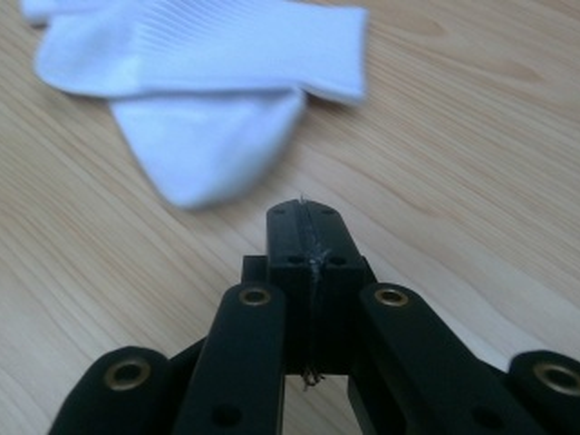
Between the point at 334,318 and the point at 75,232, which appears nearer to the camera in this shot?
the point at 334,318

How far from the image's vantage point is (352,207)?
0.155 metres

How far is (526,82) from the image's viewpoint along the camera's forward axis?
19.2cm

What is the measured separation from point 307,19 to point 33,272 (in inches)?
6.61

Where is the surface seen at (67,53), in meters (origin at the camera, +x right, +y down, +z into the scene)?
(-0.103, -0.076, 0.174)

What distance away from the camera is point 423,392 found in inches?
2.10

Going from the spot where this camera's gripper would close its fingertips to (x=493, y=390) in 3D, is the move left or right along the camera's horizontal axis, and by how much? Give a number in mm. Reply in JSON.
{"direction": "right", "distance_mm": 27}

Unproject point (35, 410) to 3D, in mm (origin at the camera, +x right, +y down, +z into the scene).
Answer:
(-80, 61, 116)

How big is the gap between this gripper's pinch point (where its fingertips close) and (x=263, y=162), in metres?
0.059

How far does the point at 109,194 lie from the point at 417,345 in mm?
131

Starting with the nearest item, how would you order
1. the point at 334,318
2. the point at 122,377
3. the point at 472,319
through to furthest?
the point at 122,377
the point at 334,318
the point at 472,319

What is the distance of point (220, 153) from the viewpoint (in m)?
0.161

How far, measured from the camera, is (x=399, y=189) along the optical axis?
161 millimetres

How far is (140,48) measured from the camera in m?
0.187

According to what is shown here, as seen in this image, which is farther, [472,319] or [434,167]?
[434,167]

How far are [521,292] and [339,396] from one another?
0.075 meters

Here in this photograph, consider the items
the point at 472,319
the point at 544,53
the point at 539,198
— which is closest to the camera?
the point at 472,319

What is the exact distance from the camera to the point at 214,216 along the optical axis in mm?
150

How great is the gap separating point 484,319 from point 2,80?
0.744 ft

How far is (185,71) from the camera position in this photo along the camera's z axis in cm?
18.1

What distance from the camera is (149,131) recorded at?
0.164m

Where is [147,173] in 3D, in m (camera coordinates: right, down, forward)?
(-0.057, -0.018, 0.152)

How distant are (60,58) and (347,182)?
0.142 metres

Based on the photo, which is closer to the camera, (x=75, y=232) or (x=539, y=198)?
(x=75, y=232)

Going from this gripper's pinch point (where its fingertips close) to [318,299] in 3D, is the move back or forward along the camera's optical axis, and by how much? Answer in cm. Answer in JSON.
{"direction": "back", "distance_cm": 3.2}

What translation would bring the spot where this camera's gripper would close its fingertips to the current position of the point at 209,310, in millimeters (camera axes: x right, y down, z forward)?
(-28, 24, 21)

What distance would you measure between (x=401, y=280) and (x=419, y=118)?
76 mm
